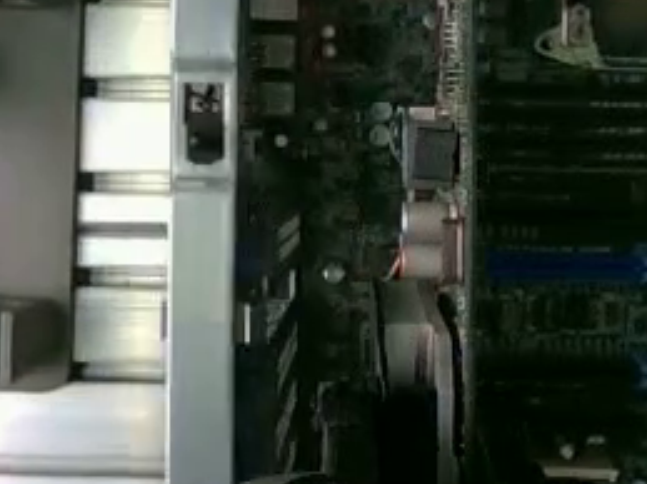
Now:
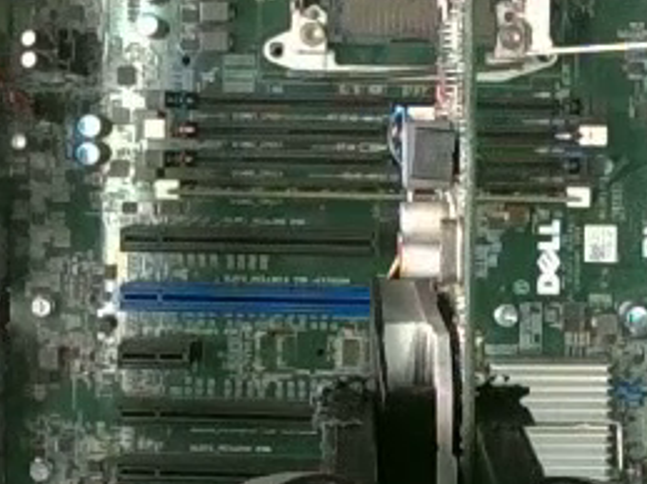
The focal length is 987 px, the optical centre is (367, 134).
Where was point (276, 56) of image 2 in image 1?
[545, 49]
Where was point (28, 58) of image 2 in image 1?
[329, 50]
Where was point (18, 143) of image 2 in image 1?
[321, 126]
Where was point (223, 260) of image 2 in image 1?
[498, 231]
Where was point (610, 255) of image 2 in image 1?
out of view
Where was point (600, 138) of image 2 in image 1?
out of view
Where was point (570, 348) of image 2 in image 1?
out of view
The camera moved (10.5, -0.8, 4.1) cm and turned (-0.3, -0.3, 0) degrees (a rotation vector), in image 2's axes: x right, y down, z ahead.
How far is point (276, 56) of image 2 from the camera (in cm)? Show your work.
Same point in image 1: (545, 49)
Lens distortion: small
Without the rotation = (545, 49) rotated by (0.3, 0.3, 0) degrees = (550, 44)
Parallax in x = 550 - 276 = 274 px
Pixels from centre = 550 - 367 = 183 px
Depth = (focal length * move right - pixels from centre * move ahead) / parallax = (987 * 10.5 - 183 * 4.1) / 274 = (10363.5 - 750.3) / 274 = 9613.2 / 274 = 35.1 cm
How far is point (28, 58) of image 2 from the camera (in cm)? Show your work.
Same point in image 1: (329, 50)
Lens distortion: small
Without the rotation = (329, 50) rotated by (0.3, 0.3, 0) degrees = (334, 45)
Parallax in x = 334 - 28 = 306 px
Pixels from centre = 334 - 367 = -33 px
Depth = (focal length * move right - pixels from centre * move ahead) / parallax = (987 * 10.5 - (-33) * 4.1) / 306 = (10363.5 - (-135.3)) / 306 = 10498.8 / 306 = 34.3 cm
